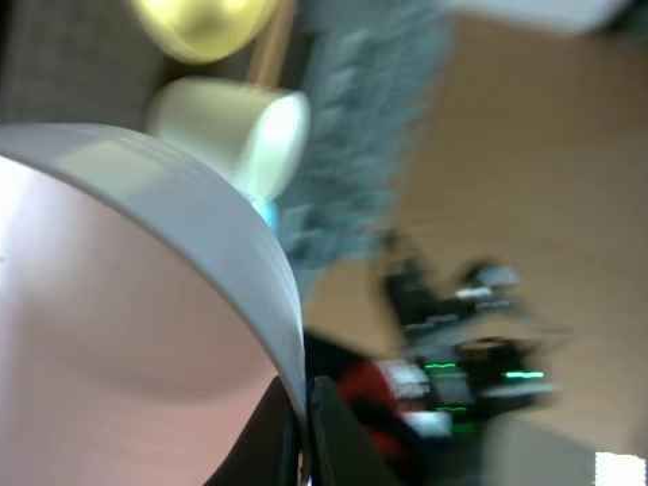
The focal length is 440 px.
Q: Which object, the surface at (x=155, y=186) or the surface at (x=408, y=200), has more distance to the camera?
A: The surface at (x=408, y=200)
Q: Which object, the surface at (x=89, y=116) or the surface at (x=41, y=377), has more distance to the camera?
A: The surface at (x=89, y=116)
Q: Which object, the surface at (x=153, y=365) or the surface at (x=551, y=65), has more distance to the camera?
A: The surface at (x=551, y=65)
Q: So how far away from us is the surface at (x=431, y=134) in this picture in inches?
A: Around 39.3in
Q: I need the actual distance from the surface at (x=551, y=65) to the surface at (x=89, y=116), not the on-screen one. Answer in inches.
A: Around 38.0in
